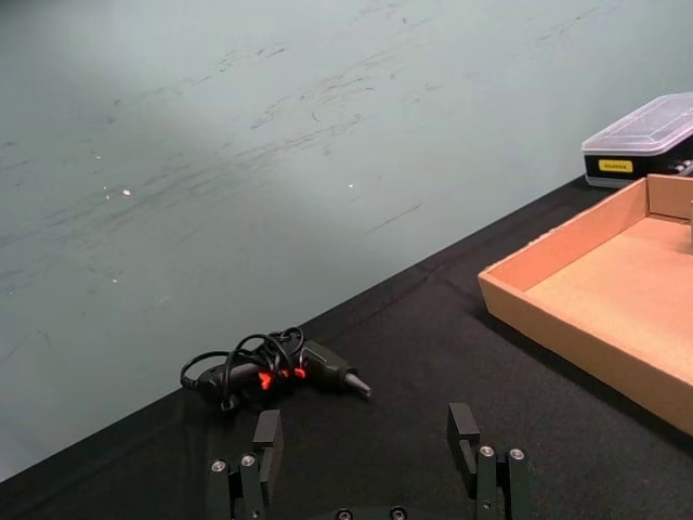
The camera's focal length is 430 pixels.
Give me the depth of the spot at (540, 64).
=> It's roughly 75.4 cm from the lens.
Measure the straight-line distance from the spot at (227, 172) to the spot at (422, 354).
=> Close to 44.0 cm.
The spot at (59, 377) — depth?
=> Looks like 66.3 cm.
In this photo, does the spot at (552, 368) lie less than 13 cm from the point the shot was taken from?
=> no
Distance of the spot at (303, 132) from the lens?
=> Approximately 66.6 cm.
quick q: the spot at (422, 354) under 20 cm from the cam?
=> no
